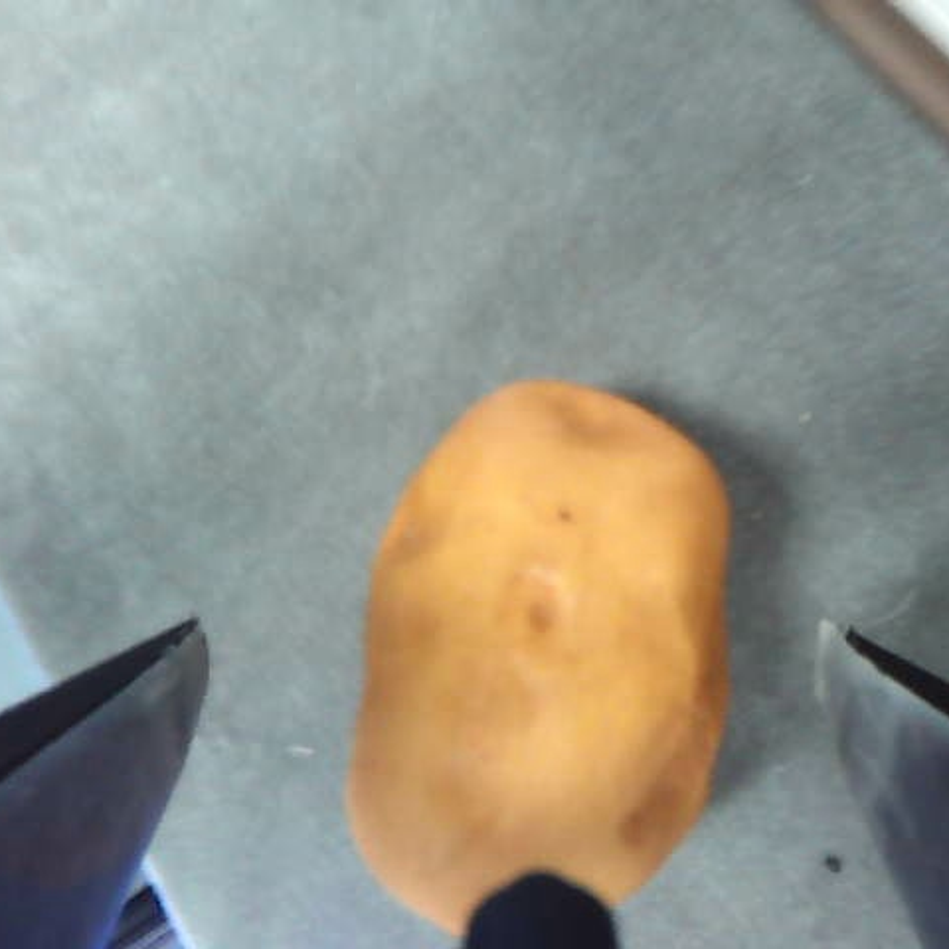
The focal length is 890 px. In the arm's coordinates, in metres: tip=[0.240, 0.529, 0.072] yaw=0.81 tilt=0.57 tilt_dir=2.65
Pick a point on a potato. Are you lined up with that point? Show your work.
Potato: at (542, 720)
Where the gripper would land: (528, 643)
Offset right in the image ≈ 0.003 m
Offset up in the image ≈ -0.011 m
Image right, in the arm's axes = (cos(yaw), sin(yaw)) = (cos(0.81), sin(0.81)) = (0.689, 0.724)
Image up, in the arm's axes = (-sin(yaw), cos(yaw)) = (-0.724, 0.689)
Move = offset right × image right + offset up × image up = 0.003 × (0.689, 0.724) + (-0.011) × (-0.724, 0.689) = (0.010, -0.005) m
New position = tip + move = (0.240, 0.529) + (0.010, -0.005) = (0.250, 0.524) m
Distance to move = √(0.010² + (-0.005)²) = 0.011 m
Lined up (within 0.02 m)? 0.011 < 0.02, so yes
